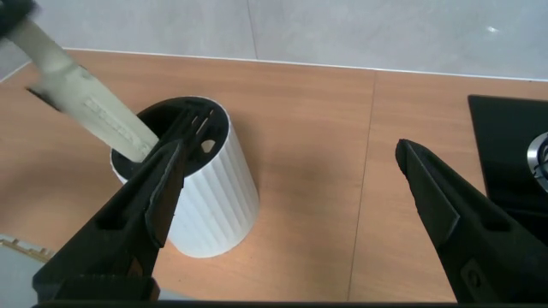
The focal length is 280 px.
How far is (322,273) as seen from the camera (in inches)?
16.18

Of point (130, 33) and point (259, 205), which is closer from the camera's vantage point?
point (259, 205)

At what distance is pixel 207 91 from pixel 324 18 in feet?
1.11

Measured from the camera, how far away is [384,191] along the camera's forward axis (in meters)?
0.49

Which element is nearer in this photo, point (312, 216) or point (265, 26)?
point (312, 216)

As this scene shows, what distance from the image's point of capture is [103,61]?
89.8cm

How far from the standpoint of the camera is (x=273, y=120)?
2.126ft

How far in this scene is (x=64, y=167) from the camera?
2.079ft

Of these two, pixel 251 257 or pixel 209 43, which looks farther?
pixel 209 43

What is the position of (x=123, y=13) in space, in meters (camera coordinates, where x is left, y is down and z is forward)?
(0.416, -0.394, 0.771)

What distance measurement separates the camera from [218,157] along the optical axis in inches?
12.97

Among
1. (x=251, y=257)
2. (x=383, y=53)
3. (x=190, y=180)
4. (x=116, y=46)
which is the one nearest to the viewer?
(x=190, y=180)

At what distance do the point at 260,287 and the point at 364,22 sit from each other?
1.837 ft

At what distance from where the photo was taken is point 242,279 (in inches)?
16.43

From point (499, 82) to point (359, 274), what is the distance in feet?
1.70

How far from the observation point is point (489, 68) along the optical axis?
1.944 feet

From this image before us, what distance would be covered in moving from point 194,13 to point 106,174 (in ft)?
1.46

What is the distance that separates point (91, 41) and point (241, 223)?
0.86m

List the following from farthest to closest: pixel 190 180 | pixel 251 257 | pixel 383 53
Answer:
1. pixel 383 53
2. pixel 251 257
3. pixel 190 180

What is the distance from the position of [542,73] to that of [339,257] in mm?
578

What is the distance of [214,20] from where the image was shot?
0.71 metres

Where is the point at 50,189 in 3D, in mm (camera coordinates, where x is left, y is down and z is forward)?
(477, 77, 592)

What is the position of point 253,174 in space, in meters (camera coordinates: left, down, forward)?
(0.037, 0.042, 0.549)
